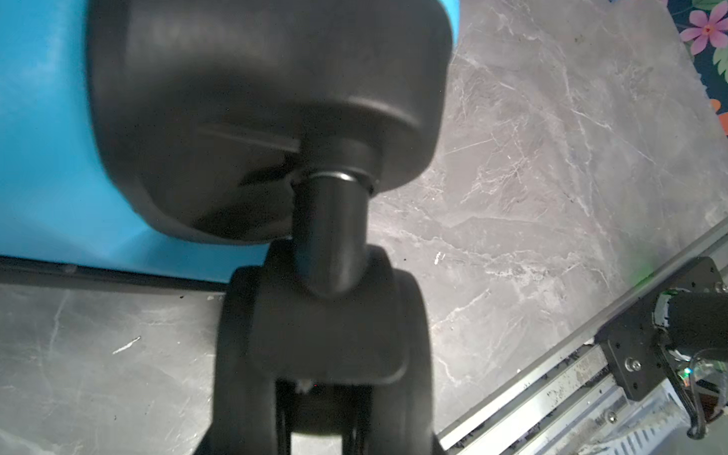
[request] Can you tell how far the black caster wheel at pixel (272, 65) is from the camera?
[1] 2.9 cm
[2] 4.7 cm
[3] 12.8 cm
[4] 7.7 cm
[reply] 2
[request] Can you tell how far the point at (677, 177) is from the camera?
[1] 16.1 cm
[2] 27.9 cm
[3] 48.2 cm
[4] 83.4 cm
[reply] 3
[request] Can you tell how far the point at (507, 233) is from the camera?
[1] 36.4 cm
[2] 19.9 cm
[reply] 1
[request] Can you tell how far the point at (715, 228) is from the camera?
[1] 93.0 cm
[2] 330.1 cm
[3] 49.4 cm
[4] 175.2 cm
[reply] 3
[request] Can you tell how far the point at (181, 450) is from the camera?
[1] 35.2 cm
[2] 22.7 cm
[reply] 2
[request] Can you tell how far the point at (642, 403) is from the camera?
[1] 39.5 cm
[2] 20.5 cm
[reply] 1
